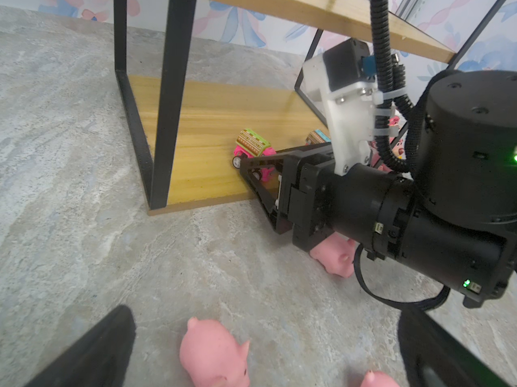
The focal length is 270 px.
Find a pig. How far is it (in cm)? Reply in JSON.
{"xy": [216, 359], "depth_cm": 15.5}
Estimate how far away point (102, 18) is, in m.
0.463
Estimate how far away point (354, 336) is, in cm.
22.1
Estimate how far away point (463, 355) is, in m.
0.069
